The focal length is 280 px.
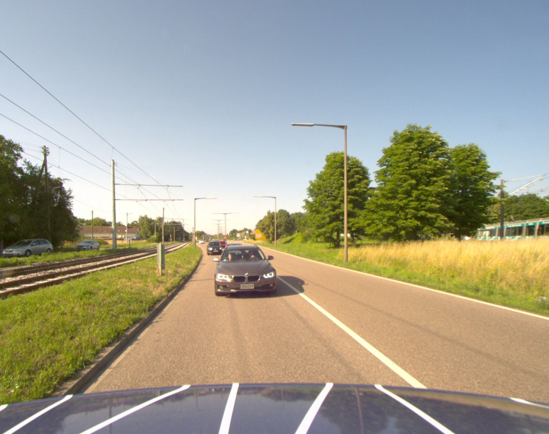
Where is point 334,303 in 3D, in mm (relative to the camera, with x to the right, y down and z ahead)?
(1514, 2285, 7406)

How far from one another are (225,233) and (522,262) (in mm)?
68072

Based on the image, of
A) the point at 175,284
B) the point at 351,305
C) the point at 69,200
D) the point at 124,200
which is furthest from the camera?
the point at 69,200

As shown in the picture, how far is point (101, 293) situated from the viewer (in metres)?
6.24

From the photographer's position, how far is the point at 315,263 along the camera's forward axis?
20135 millimetres

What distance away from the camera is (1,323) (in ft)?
11.8

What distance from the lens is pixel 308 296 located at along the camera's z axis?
8.28 meters

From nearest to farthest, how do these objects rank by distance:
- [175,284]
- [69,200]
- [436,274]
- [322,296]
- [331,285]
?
[322,296]
[175,284]
[331,285]
[436,274]
[69,200]

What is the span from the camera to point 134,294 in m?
6.78

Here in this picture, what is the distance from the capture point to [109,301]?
18.7ft

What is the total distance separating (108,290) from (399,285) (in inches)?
375

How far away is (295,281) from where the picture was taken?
37.4 feet

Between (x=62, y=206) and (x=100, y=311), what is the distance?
32841 mm

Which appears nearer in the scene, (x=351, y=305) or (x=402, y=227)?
(x=351, y=305)

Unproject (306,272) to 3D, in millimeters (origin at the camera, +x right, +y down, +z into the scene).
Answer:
(1549, 2892, 14377)

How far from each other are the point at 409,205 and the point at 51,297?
2453 cm

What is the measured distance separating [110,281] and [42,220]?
26.7 m

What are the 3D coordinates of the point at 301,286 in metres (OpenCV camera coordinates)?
(0.90, 2.54, 10.10)

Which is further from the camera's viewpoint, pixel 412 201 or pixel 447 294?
pixel 412 201

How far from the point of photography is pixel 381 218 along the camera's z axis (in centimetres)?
2729

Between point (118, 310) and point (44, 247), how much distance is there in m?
24.9

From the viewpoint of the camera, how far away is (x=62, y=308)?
15.6ft
